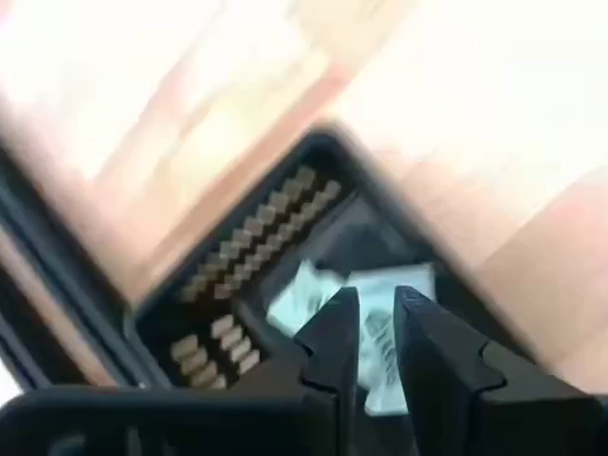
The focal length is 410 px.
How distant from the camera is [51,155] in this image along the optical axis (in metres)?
0.246

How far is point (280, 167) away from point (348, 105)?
0.212ft

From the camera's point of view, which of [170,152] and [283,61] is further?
[170,152]

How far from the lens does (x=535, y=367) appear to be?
0.206ft

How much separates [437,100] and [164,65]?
0.141 meters

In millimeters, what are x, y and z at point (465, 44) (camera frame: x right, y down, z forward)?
(67, -76, 167)

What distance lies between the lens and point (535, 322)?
162 mm

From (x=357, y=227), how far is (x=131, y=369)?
13.6 cm

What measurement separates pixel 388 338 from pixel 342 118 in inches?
3.97

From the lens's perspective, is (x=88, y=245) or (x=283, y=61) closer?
(x=283, y=61)

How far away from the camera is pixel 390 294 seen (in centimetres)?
17.6

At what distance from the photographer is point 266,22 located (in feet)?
0.646

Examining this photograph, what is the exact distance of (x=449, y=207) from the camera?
17.2cm

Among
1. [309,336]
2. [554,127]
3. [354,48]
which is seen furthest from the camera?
[354,48]

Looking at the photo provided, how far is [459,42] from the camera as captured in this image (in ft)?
0.552

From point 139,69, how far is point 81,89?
41 mm

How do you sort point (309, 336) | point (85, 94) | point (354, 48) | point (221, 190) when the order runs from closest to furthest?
point (309, 336)
point (354, 48)
point (221, 190)
point (85, 94)

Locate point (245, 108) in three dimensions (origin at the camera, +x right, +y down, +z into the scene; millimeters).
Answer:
(-28, -58, 202)

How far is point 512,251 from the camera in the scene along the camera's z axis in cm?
16.4

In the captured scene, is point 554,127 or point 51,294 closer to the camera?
point 554,127

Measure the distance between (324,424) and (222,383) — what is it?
139 millimetres

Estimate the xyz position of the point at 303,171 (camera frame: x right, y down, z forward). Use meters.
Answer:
(0.000, -0.020, 0.145)

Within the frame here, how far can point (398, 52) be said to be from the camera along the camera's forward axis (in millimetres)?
177
